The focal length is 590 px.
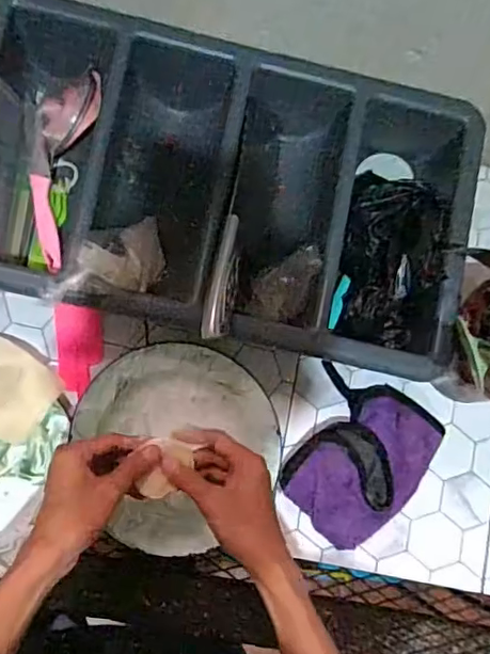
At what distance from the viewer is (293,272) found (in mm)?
599

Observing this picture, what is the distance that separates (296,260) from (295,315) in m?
0.053

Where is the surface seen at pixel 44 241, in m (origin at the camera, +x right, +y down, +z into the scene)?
(-0.209, -0.087, 0.607)

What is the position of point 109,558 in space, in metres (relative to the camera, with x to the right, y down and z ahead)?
(-0.147, 0.252, 0.609)

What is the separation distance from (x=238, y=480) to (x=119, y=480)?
3.93 inches

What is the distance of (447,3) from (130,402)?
47.3cm

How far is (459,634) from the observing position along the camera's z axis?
652mm

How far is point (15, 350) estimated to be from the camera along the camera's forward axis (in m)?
0.592

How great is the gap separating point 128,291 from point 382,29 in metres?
0.342

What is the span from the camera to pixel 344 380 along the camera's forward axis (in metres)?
0.683

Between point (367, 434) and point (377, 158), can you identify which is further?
point (377, 158)

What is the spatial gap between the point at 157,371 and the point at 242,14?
35.4 cm

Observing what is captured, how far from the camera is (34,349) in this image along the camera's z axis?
625 millimetres

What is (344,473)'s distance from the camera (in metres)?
0.622

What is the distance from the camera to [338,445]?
629mm

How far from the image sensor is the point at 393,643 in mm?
637

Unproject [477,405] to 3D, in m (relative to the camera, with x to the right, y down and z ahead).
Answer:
(0.264, 0.093, 0.698)

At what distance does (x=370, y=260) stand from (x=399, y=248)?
0.031 metres

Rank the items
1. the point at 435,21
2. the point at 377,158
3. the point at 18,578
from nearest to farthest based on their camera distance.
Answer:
the point at 18,578
the point at 435,21
the point at 377,158

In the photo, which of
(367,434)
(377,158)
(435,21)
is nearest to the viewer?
(435,21)

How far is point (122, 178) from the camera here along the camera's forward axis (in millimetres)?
665

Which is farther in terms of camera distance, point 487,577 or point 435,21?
point 487,577

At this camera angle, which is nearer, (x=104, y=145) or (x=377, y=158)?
(x=104, y=145)
